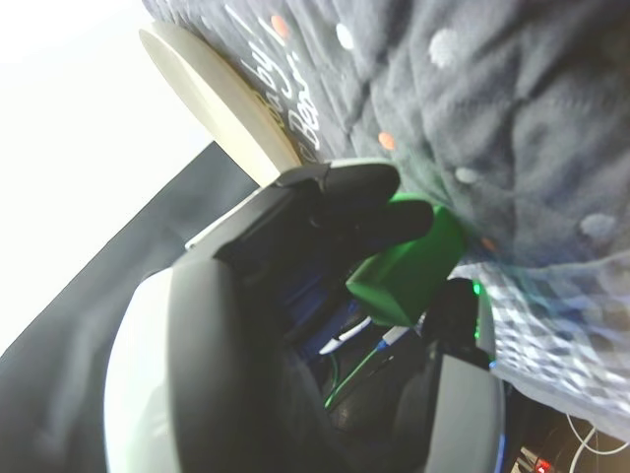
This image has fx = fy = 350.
Operator: The spot at pixel (534, 332) and the spot at pixel (24, 374): which is further from the camera?
Robot: The spot at pixel (24, 374).
Operator: distance from camera to the spot at pixel (591, 312)?
Robot: 5.6 inches.
Operator: Of the spot at pixel (556, 262) and the spot at pixel (577, 202), which is a longer way from the camera?
Robot: The spot at pixel (556, 262).
